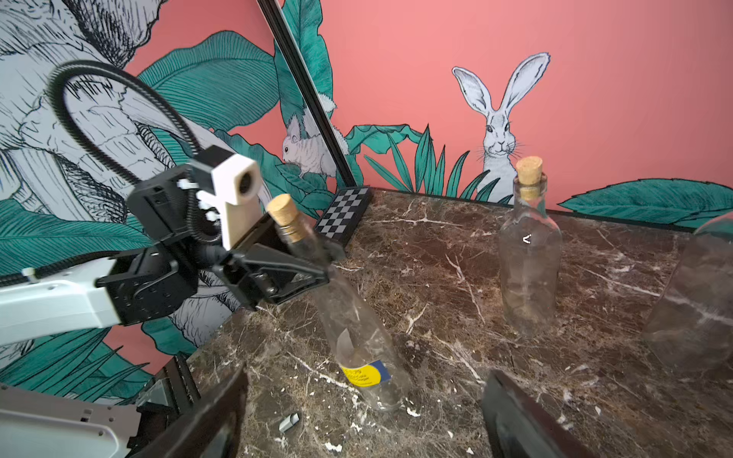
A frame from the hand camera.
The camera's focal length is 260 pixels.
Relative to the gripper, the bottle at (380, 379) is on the right.
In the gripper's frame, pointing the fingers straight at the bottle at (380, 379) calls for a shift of 2.1 centimetres right and 22.2 centimetres down.
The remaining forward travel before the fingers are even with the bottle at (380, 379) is 16.3 centimetres.
